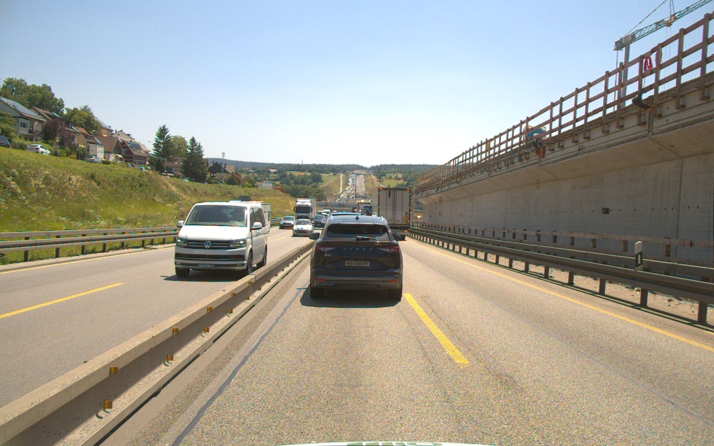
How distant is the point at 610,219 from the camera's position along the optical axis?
2203cm

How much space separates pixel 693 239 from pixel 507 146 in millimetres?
19032

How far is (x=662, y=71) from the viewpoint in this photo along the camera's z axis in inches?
657

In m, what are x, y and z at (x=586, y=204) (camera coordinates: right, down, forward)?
(9.05, -0.57, 24.35)

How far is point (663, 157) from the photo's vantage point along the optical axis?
18.2 meters

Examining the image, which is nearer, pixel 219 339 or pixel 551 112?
pixel 219 339

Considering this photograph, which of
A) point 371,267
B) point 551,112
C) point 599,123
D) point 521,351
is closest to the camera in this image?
point 521,351

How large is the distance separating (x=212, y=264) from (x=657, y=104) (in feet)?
42.1

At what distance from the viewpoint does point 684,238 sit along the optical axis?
17133 millimetres

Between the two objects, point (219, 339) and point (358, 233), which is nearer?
point (219, 339)

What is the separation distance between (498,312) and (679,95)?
902cm

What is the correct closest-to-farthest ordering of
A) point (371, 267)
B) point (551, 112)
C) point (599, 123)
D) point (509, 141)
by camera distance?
1. point (371, 267)
2. point (599, 123)
3. point (551, 112)
4. point (509, 141)

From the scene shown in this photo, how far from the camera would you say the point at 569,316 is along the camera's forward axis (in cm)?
1011

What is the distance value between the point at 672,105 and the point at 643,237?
3.45 m

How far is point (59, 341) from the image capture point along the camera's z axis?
7408 mm

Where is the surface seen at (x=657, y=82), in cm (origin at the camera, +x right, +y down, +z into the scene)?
(818, -362, 1666)

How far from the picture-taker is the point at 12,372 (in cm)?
594

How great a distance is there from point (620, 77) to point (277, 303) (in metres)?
13.8

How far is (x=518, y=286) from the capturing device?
14663mm

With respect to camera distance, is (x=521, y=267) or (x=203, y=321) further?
(x=521, y=267)

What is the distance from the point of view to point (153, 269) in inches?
697

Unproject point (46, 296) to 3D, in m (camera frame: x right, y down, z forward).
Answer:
(-5.96, 1.39, 11.33)

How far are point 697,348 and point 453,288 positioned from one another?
6688 mm
